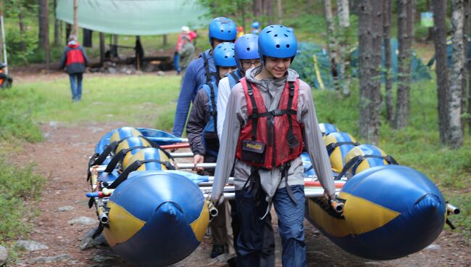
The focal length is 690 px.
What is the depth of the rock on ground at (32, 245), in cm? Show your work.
Edge pixels: (16, 245), (48, 246)
Physical span ≈ 31.1 cm
Span in pixels = sqrt((48 - 16)^2 + (246 - 245)^2) = 32 px
Depth = focal length * physical span / span in pixels = 690 * 31.1 / 32 = 670.6 cm
